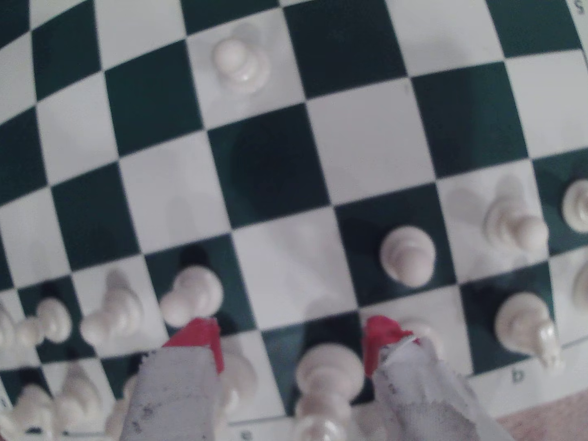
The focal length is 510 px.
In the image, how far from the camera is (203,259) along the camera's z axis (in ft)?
0.60

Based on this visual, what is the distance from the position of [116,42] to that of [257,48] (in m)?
0.06

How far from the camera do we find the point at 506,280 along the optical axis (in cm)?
16.8

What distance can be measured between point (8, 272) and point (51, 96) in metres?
0.08

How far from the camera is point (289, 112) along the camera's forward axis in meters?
0.17

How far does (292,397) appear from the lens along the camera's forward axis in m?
0.18

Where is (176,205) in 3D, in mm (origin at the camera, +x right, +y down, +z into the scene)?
(-43, -6, 181)

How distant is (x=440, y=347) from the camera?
170mm

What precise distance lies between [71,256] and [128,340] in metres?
0.04

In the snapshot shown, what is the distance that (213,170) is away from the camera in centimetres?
17.8

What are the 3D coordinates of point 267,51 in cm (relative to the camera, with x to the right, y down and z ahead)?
(-1.0, -6.1, 17.2)

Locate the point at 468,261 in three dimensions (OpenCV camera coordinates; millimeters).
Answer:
(62, 14, 170)

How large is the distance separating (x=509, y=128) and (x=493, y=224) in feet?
0.12

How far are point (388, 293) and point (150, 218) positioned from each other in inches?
3.61

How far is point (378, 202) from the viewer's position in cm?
17.2

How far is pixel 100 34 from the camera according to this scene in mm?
178

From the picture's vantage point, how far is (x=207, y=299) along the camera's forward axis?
17.6cm

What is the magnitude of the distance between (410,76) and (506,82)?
0.117 feet
